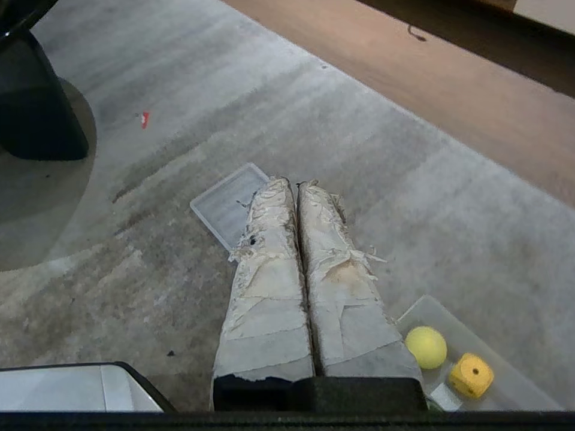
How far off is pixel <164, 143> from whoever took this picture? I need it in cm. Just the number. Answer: 100.1
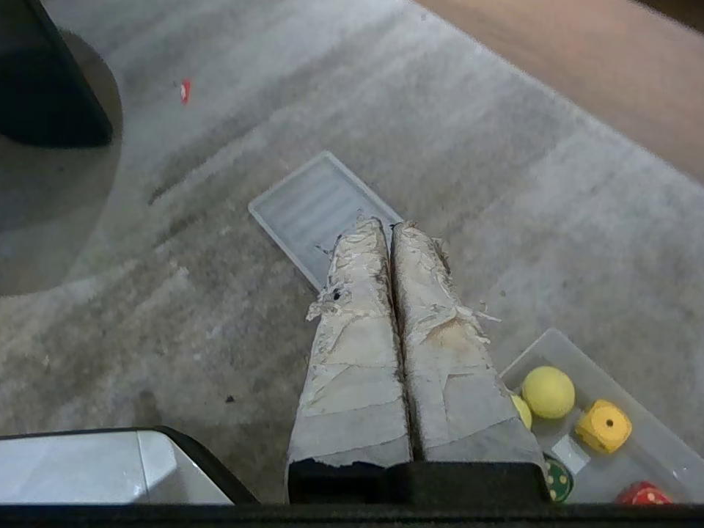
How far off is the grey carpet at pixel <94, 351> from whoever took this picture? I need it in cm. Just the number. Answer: 75.4
